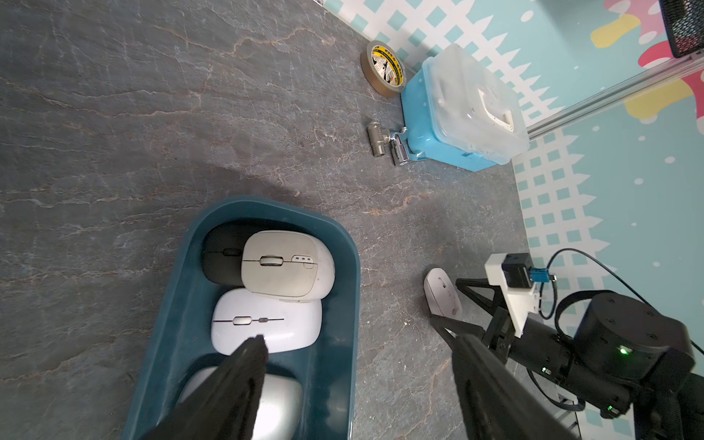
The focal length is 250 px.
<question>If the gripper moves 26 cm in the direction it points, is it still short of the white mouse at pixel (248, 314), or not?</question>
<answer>No</answer>
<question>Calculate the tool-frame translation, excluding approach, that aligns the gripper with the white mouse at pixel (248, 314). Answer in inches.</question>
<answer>4.0 in left, then 3.8 in down</answer>
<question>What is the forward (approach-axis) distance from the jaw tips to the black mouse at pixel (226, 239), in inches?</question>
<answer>5.6 in</answer>
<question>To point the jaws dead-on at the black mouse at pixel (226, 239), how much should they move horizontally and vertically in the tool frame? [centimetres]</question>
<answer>12.7 cm left, then 4.2 cm down</answer>
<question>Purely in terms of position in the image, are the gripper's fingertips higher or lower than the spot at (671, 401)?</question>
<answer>Higher</answer>
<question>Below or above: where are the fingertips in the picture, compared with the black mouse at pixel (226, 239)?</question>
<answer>Below</answer>
